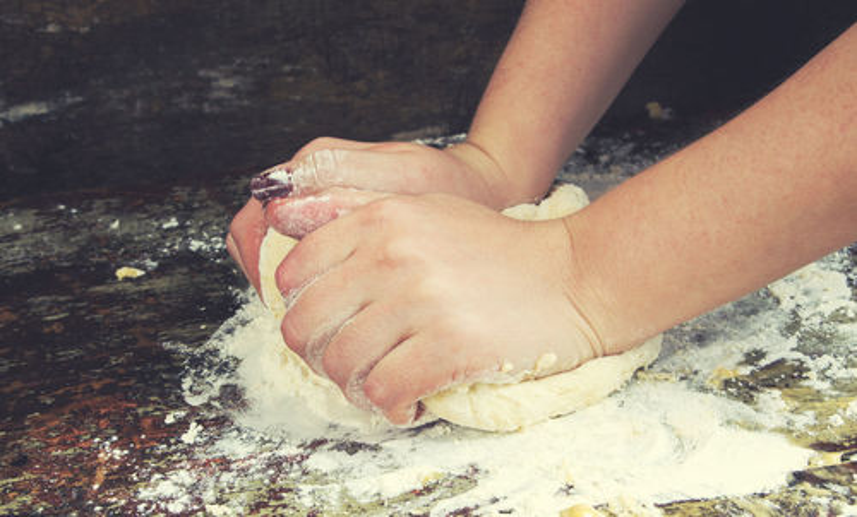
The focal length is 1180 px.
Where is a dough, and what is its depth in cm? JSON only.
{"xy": [492, 394], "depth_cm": 50.2}
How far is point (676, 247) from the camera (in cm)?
47.8
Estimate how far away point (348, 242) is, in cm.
50.7
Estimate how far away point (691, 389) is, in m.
0.521
